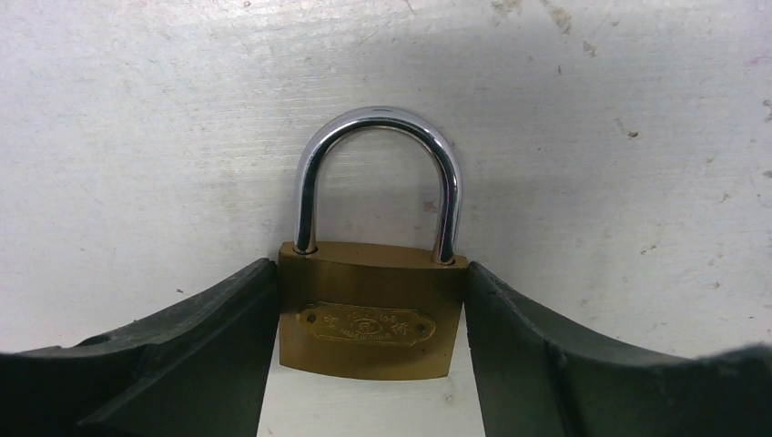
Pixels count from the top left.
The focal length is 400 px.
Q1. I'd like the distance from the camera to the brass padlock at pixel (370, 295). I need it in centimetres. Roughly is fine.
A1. 14 centimetres

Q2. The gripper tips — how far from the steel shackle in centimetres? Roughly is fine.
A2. 6 centimetres

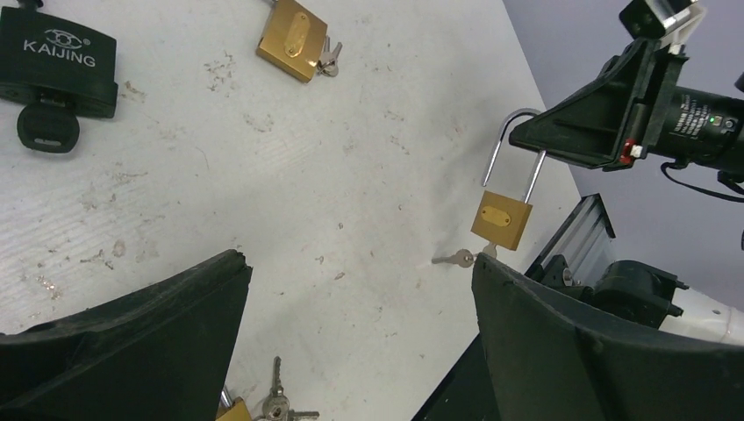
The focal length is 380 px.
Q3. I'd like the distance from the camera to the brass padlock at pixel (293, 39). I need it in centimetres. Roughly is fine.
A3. 33 centimetres

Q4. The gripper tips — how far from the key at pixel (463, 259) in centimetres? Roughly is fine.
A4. 29 centimetres

